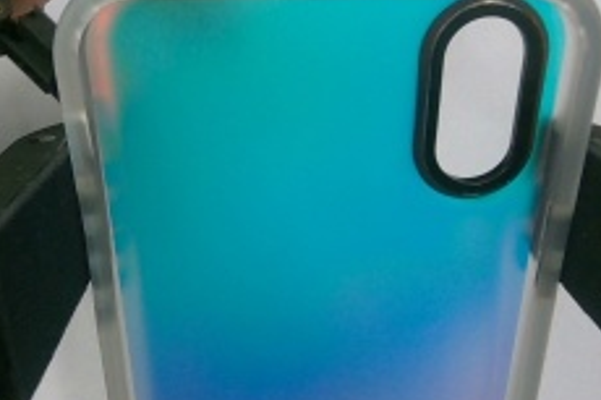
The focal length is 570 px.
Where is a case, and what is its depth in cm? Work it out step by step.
Location: (299, 283)
Edges: (82, 219), (570, 219)
Span in pixels = 570 - 82 = 488 px
True span: about 6.8 cm
Depth = focal length * true span / span in pixels = 570 * 6.8 / 488 = 7.9 cm
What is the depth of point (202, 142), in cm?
7.3
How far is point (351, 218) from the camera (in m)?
0.08
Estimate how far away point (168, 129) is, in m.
0.07
